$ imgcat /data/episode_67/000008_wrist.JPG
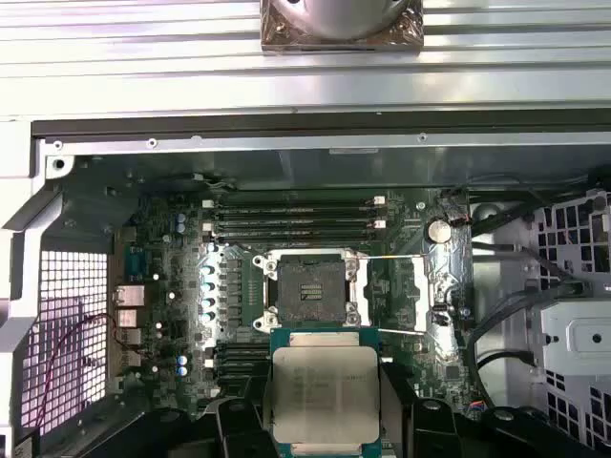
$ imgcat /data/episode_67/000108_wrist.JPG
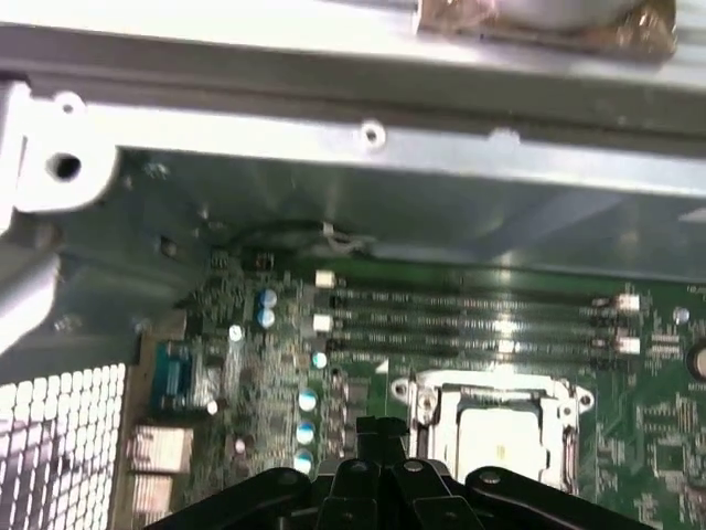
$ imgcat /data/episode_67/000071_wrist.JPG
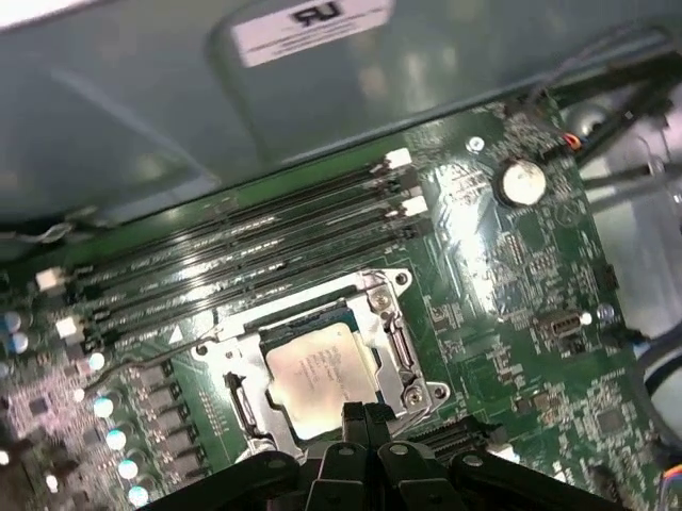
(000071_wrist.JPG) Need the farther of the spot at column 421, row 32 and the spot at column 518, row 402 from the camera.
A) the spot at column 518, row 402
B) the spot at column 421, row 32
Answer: A) the spot at column 518, row 402
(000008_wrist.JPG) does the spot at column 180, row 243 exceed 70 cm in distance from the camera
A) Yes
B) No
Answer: B) No
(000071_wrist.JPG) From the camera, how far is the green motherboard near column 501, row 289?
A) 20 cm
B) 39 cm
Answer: A) 20 cm
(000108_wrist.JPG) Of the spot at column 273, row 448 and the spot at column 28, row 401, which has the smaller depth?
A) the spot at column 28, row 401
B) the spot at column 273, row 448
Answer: A) the spot at column 28, row 401
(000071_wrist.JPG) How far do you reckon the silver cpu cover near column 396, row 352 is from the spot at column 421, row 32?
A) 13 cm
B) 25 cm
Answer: A) 13 cm
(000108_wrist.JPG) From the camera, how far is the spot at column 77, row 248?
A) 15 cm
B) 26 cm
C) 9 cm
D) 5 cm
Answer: C) 9 cm
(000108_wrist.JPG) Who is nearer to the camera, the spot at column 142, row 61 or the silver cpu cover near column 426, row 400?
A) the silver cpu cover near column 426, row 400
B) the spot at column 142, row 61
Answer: B) the spot at column 142, row 61
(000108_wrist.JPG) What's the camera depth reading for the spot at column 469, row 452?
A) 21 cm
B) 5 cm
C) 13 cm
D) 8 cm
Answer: A) 21 cm
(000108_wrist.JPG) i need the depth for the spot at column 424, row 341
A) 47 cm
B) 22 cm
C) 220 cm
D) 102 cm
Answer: B) 22 cm
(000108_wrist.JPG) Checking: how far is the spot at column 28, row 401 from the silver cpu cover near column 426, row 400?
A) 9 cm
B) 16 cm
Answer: B) 16 cm
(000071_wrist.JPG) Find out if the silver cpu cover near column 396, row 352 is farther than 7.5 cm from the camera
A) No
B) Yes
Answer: B) Yes
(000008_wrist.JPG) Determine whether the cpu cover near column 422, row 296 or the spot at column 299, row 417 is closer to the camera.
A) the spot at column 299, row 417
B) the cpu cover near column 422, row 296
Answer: A) the spot at column 299, row 417
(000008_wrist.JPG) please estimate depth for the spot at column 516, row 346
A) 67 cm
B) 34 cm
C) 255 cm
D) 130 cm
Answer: B) 34 cm
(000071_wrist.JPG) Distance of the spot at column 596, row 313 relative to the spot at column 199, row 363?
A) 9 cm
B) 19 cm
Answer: B) 19 cm
